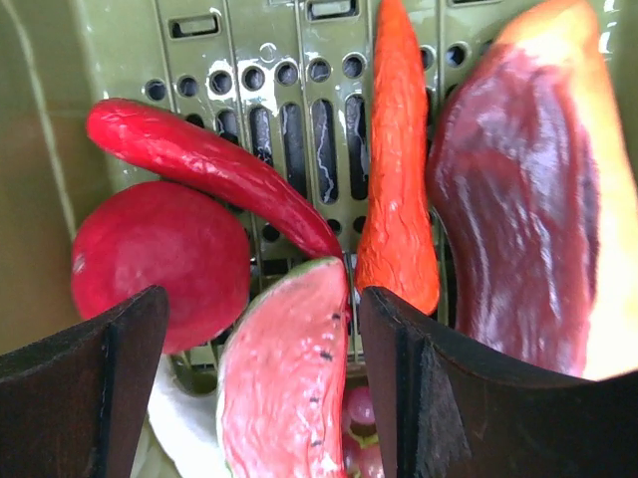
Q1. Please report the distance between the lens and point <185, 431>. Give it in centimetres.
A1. 21.2 cm

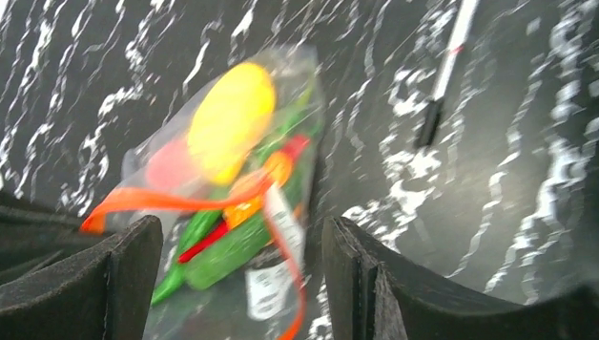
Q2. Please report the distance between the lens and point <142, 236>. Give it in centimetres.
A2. 12.3 cm

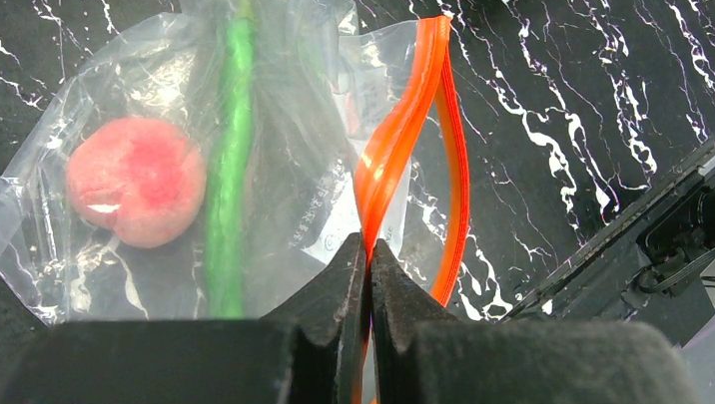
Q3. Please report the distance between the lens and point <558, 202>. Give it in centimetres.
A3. 38.5 cm

